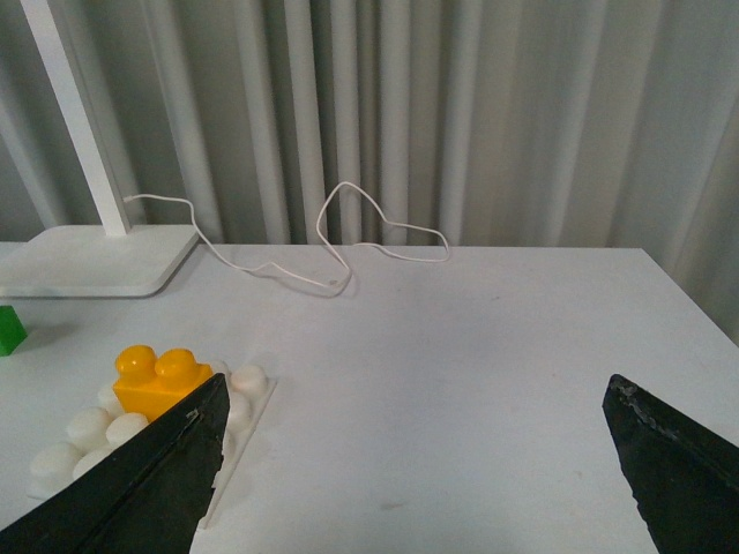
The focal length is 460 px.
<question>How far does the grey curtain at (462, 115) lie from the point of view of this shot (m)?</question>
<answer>Roughly 0.533 m from the viewpoint.</answer>
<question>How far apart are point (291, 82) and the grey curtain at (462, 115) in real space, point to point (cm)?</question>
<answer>Roughly 20.5 cm in a straight line.</answer>
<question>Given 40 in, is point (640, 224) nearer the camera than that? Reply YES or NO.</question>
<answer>YES</answer>
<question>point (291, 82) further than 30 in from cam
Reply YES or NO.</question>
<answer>NO</answer>
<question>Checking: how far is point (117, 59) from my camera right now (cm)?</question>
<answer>Its depth is about 54.1 cm.</answer>
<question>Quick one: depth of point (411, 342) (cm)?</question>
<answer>That's 42.6 cm.</answer>
